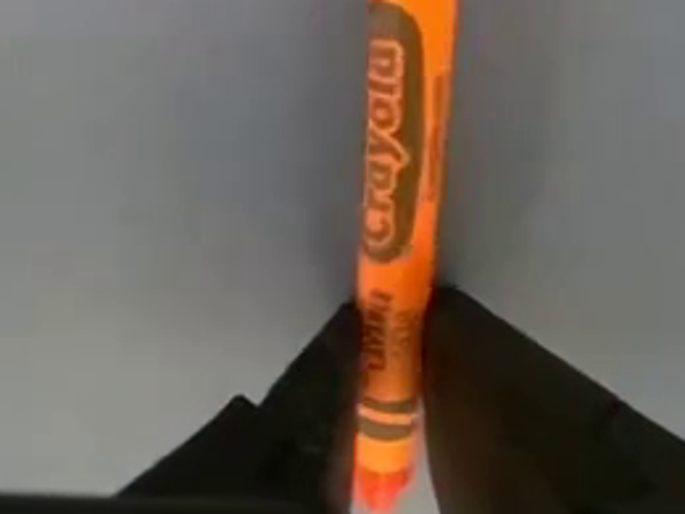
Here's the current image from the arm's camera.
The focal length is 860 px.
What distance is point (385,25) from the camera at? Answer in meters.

around 0.082 m

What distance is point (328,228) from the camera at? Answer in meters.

around 0.098 m

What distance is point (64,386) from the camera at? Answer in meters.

around 0.110 m

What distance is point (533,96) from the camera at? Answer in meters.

around 0.090 m

